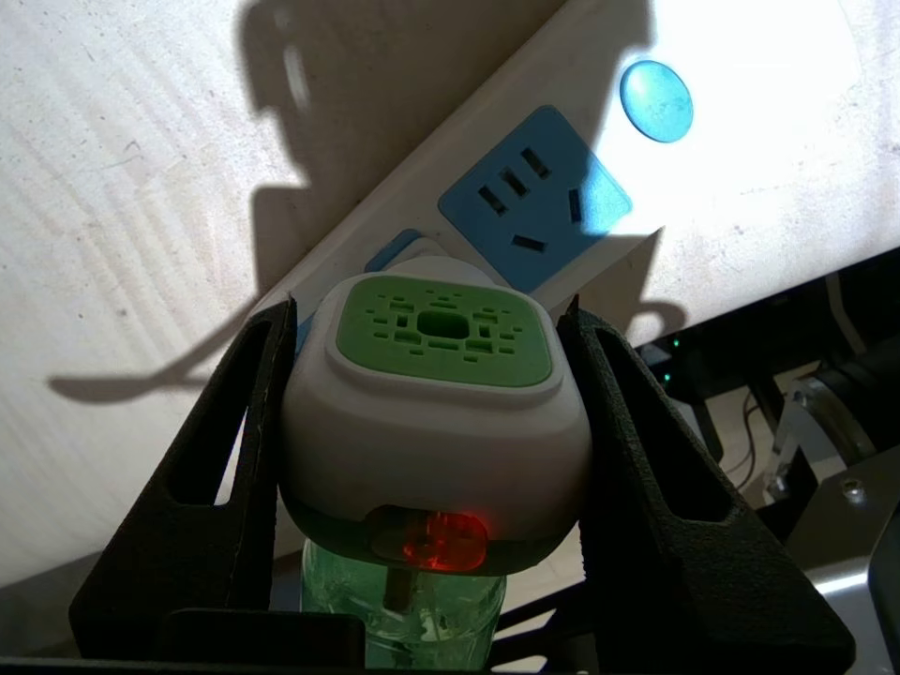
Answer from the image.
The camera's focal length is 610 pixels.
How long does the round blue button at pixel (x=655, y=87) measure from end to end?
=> Probably 0.8 inches.
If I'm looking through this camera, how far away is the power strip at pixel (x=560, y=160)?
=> About 5.4 inches.
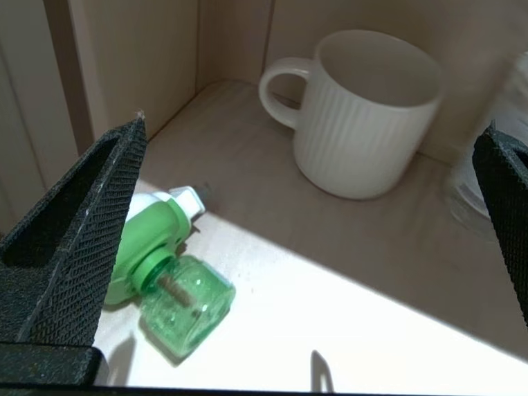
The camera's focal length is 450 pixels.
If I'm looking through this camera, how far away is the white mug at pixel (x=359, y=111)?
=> About 11.2 inches.
